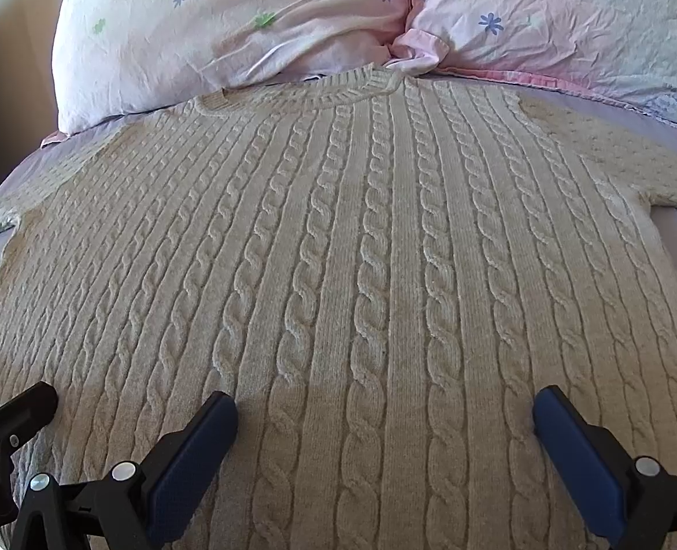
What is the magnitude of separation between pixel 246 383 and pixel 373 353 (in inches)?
1.78

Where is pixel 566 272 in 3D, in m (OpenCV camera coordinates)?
(0.096, -0.002, 0.128)

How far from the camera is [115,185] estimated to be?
240 millimetres

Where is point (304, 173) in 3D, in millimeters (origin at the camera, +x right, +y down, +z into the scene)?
(-21, -59, 199)

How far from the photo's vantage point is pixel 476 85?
0.275 m

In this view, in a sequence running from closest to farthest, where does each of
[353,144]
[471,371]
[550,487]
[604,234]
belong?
1. [550,487]
2. [471,371]
3. [604,234]
4. [353,144]

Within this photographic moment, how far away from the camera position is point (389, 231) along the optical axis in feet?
0.519

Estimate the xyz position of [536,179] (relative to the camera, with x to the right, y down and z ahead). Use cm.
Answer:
(11.0, -5.6, 17.3)

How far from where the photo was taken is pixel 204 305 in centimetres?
14.2

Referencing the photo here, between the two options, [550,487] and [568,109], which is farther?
[568,109]

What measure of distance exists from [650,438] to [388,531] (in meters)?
0.093

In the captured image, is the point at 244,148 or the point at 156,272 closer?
the point at 156,272

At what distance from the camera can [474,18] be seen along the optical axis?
273mm

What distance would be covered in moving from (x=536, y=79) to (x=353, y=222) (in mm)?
323

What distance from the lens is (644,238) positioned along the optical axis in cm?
13.0

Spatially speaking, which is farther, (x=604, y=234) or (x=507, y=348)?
(x=604, y=234)

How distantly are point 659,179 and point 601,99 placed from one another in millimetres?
191

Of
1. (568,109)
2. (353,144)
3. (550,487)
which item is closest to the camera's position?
(550,487)

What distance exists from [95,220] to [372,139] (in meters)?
0.203

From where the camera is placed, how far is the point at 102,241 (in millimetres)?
191

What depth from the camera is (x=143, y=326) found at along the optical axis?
0.140 metres

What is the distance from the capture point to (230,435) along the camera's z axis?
100mm
